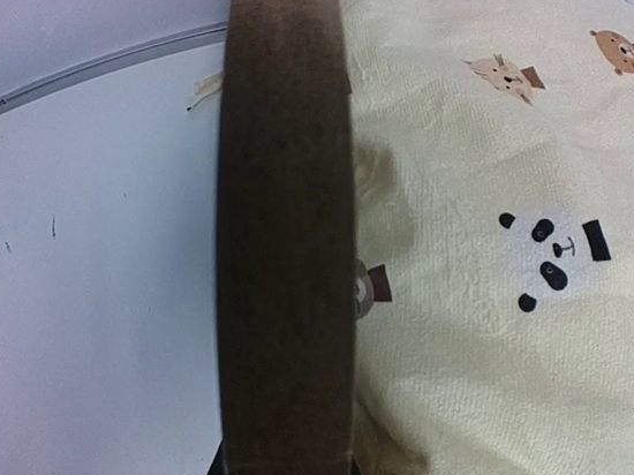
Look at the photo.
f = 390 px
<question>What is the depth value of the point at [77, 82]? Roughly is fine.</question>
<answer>0.39 m.</answer>
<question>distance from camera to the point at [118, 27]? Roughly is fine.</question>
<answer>0.38 m.</answer>
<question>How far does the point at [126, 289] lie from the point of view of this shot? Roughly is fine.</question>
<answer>0.30 m.</answer>
